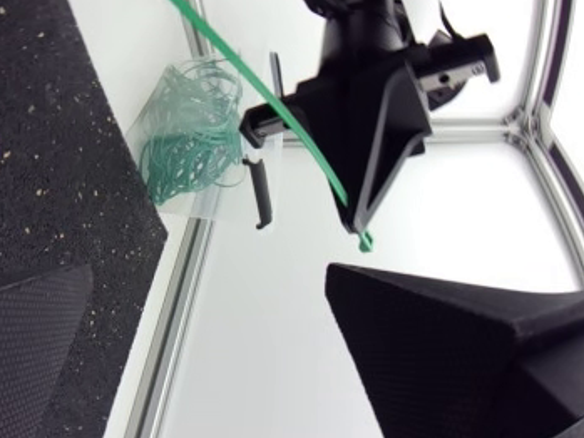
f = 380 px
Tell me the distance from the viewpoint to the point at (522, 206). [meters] 0.708 meters
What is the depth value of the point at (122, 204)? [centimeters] 42.3 centimeters
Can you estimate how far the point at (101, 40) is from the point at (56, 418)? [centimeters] 42.4 centimeters
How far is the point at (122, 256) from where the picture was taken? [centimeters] 42.7 centimeters
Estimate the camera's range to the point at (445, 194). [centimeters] 75.4 centimeters
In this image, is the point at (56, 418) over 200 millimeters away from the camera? Yep
